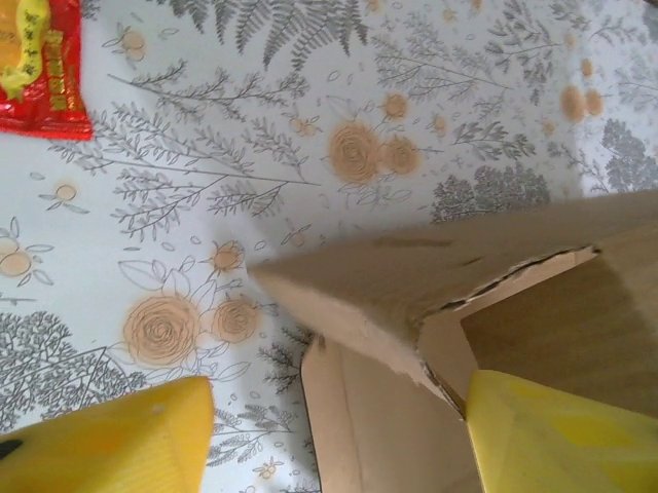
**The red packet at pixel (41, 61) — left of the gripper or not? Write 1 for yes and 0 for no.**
1

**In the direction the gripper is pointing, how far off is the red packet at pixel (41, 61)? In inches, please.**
5.8

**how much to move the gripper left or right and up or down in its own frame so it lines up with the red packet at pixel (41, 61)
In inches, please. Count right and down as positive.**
[-5.8, -2.7]

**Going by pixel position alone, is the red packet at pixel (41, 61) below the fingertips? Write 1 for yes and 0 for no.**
0

